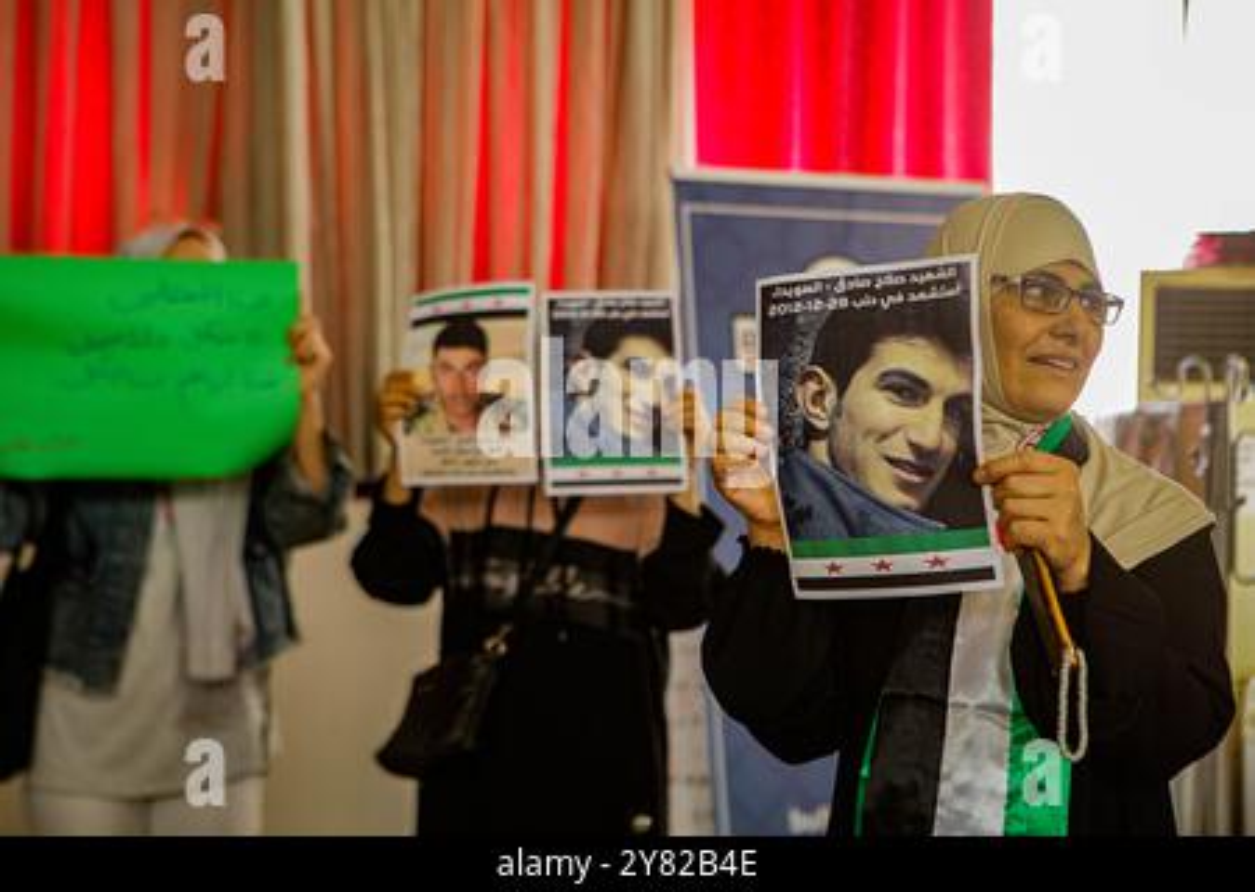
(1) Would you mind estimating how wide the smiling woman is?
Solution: Just about 0.52 meters.
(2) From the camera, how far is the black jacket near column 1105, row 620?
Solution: Looks like 2.31 meters.
